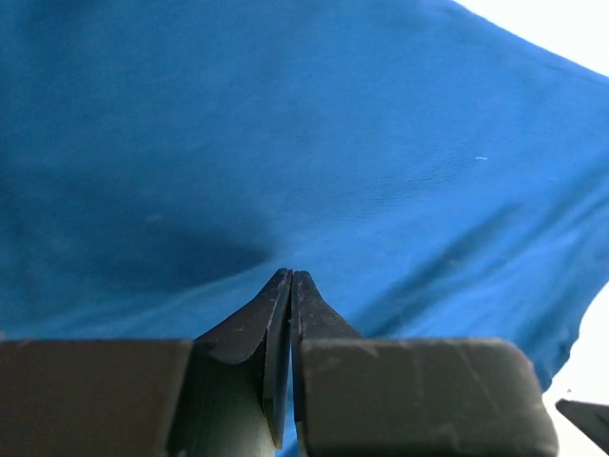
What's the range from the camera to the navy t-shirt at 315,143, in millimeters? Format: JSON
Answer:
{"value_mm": 140}
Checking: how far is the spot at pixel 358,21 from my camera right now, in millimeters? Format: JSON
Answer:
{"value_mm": 124}
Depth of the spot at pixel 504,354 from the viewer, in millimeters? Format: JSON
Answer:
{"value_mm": 33}
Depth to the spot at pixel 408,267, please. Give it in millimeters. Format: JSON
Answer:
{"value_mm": 216}
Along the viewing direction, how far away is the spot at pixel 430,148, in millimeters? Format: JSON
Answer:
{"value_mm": 173}
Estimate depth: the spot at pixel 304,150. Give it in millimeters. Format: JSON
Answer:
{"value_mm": 139}
